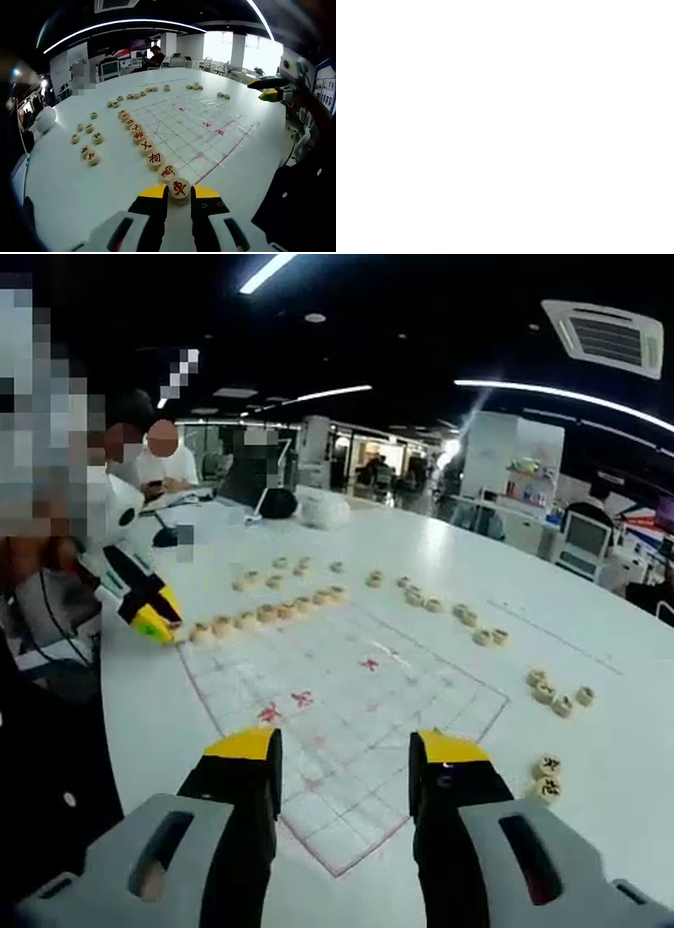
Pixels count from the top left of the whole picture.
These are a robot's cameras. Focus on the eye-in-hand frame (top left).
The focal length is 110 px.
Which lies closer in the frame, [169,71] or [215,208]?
[215,208]

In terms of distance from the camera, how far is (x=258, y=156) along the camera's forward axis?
0.554 ft

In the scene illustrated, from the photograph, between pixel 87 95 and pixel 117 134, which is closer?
pixel 117 134

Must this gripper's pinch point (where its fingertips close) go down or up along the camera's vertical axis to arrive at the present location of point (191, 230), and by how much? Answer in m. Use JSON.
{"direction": "down", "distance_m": 0.056}

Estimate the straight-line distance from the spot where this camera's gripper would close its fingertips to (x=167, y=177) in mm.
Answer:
14

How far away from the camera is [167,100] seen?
337 millimetres

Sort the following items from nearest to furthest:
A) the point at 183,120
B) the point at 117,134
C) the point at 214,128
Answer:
the point at 117,134
the point at 214,128
the point at 183,120

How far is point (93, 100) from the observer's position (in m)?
0.39

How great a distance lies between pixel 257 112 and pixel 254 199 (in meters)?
0.32

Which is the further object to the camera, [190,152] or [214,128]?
[214,128]

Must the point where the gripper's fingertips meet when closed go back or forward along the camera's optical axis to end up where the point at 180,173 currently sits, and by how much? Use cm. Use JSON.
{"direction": "forward", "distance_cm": 2.6}

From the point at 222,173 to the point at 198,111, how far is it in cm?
18.2

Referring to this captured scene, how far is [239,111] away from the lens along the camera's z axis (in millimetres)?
307

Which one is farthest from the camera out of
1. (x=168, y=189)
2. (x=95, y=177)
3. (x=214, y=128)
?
(x=214, y=128)

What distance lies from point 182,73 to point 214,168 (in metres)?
0.80

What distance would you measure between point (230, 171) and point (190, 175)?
0.207 feet

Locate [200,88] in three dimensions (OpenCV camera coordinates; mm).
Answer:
(105, -208, 443)

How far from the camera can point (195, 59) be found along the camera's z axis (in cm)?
465.7

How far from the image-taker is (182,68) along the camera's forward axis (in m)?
1.07

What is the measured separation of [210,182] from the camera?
0.14 metres

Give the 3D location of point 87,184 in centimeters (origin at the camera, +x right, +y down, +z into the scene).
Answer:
(-13.9, 7.7, 12.0)

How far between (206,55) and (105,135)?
5.77 metres

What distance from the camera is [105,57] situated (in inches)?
64.95

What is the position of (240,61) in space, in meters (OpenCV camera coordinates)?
(2.649, -3.037, 3.163)

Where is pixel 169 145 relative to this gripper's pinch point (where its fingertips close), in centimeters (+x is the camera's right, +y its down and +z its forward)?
(-0.9, -3.4, 6.7)

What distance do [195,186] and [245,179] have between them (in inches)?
3.78

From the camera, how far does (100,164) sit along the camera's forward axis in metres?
0.15
